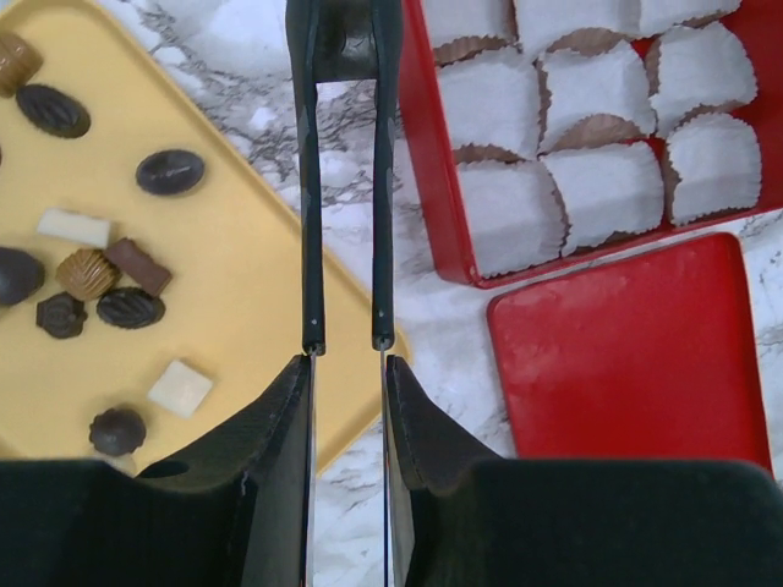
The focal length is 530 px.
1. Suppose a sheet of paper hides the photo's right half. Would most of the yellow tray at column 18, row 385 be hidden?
No.
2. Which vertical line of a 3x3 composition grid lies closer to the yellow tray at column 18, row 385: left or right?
Left.
